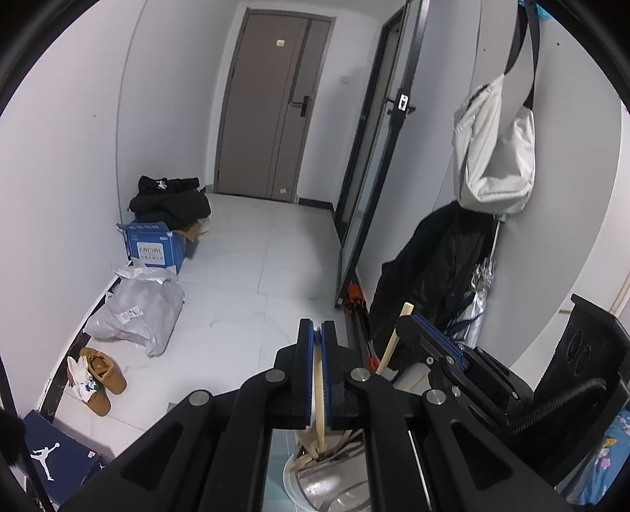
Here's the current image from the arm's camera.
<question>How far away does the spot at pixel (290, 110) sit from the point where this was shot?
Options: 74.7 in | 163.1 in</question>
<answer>74.7 in</answer>
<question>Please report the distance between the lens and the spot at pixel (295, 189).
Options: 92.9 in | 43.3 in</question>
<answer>92.9 in</answer>
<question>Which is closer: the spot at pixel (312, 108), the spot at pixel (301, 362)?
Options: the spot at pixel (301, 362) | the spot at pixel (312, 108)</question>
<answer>the spot at pixel (301, 362)</answer>
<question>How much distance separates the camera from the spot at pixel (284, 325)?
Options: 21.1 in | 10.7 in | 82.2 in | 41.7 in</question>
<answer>41.7 in</answer>
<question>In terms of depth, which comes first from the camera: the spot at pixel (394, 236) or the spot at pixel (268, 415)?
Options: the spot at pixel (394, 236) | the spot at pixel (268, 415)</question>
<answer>the spot at pixel (268, 415)</answer>
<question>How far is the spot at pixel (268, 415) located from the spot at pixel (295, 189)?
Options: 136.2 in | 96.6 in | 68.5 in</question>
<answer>96.6 in</answer>
